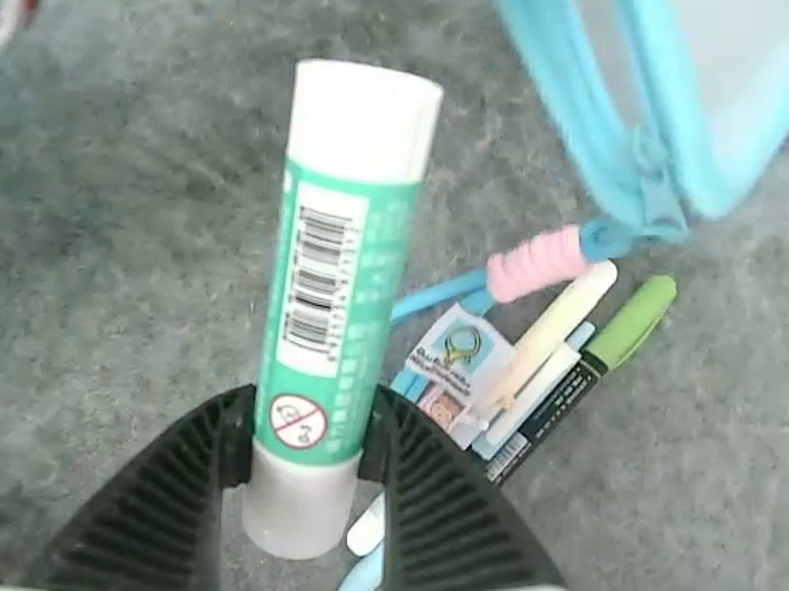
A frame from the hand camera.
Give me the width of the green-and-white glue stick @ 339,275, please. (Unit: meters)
0.021
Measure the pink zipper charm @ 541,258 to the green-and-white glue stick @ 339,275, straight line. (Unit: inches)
5.1
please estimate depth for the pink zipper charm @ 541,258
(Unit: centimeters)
21.3
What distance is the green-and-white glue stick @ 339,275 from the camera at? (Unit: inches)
4.0
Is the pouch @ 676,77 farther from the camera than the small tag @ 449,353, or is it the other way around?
small tag
